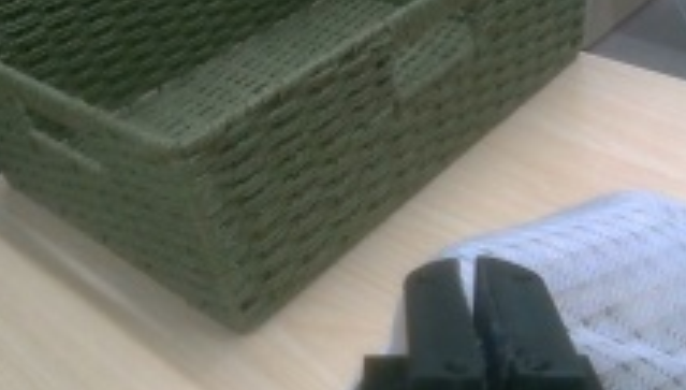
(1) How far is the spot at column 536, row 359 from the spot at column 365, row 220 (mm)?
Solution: My estimate is 348 mm.
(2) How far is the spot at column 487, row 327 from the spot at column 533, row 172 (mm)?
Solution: My estimate is 384 mm.
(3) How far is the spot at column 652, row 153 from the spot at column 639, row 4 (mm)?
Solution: My estimate is 1643 mm.
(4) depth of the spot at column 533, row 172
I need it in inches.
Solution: The depth is 18.0 in.
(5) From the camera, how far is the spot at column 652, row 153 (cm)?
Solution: Roughly 45.5 cm.
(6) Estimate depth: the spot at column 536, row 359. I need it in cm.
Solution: Close to 7.6 cm.
